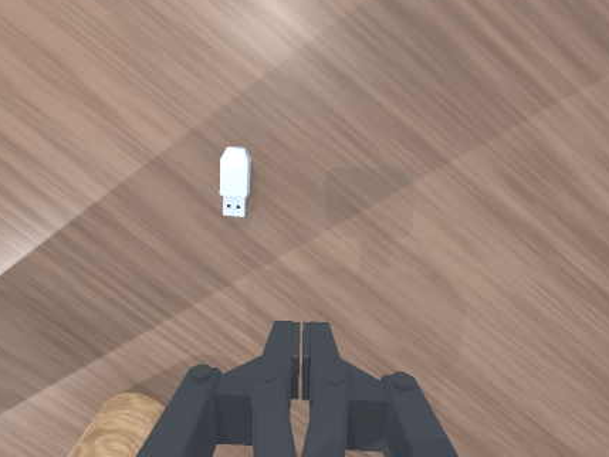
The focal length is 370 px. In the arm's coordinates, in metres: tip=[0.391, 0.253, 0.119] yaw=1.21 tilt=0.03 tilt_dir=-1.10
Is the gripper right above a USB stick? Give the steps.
USB stick: pixel (234, 180)
Where the gripper would land: (307, 225)
Error right in the image ≈ -0.039 m
Error up in the image ≈ 0.028 m
Image right, in the arm's axes = (cos(yaw), sin(yaw)) = (cos(1.21), sin(1.21)) = (0.353, 0.936)
Image up, in the arm's axes = (-sin(yaw), cos(yaw)) = (-0.936, 0.353)
Move = error right · image right + error up · image up = -0.039 · (0.353, 0.936) + 0.028 · (-0.936, 0.353) = (-0.040, -0.027) m
Target = tip + move = (0.391, 0.253) + (-0.040, -0.027) = (0.351, 0.226) m
Length of the move = √((-0.040)² + (-0.027)²) = 0.048 m
Lined up (within 0.02 m)? 0.048 ≥ 0.02, so no
